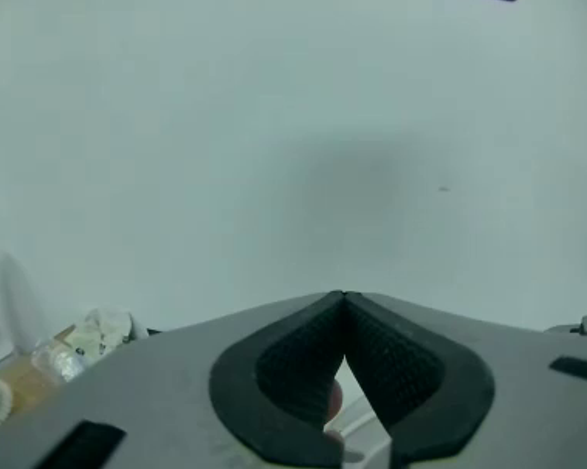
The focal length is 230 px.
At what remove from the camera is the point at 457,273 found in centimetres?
44.2

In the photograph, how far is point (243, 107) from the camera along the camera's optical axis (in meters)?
0.421

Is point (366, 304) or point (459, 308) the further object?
point (459, 308)

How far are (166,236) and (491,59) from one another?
860mm

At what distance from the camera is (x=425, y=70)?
0.361 m

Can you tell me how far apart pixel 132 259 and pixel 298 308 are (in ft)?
1.824

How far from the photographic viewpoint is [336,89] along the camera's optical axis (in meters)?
0.393

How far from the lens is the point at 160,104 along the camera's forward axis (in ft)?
1.436

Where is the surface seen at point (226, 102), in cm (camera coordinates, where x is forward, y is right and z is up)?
(42.2, -14.3, 25.8)

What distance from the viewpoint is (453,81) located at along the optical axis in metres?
0.358

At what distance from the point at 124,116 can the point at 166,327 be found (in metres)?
0.493

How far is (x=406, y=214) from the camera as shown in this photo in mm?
428

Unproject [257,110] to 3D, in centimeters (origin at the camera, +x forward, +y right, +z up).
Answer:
(41.9, -7.7, 23.9)

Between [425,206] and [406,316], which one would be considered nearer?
[406,316]

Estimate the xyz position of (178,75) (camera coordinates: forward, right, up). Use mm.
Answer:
(421, -266, 330)

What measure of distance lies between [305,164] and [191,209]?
0.824 ft

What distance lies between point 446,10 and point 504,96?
0.862ft

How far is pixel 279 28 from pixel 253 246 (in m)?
0.464

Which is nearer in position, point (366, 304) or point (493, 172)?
point (366, 304)

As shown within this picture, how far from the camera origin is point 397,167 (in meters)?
0.412

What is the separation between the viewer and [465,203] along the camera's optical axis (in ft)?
1.345
